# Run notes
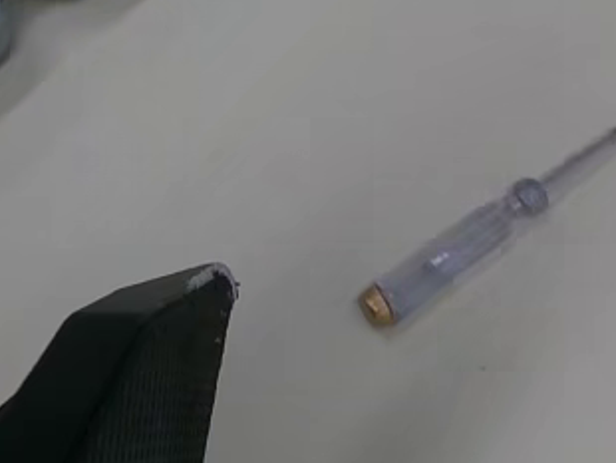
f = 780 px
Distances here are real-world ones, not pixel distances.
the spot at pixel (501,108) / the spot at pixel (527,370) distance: 89 mm
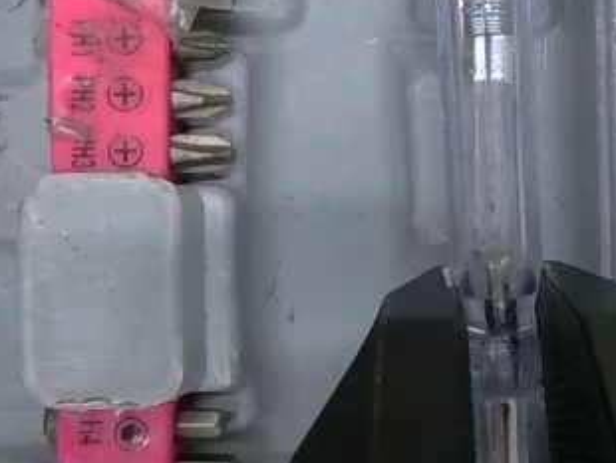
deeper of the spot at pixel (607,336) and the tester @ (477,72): The tester @ (477,72)
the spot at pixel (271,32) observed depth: 117 mm
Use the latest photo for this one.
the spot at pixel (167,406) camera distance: 112 mm
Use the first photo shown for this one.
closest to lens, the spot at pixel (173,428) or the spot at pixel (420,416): The spot at pixel (173,428)
